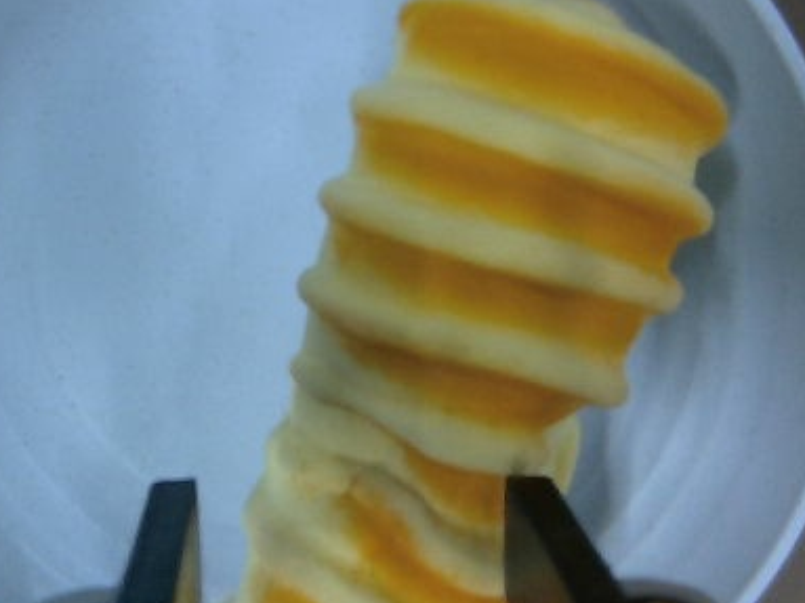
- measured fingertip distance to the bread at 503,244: 5.4 centimeters
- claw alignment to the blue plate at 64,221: 5.8 centimeters left, then 4.3 centimeters up
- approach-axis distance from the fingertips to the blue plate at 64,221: 5.4 centimeters
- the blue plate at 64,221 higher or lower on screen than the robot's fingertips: higher
